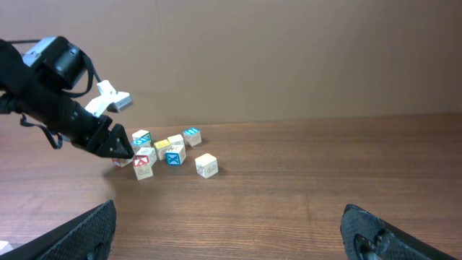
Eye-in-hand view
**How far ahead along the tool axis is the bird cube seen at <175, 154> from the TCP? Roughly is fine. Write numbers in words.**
Thirty-two centimetres.

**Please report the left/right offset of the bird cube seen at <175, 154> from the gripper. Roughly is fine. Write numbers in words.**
Eleven centimetres left.

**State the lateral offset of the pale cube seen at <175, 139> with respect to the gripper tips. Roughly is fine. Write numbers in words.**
Twelve centimetres left.

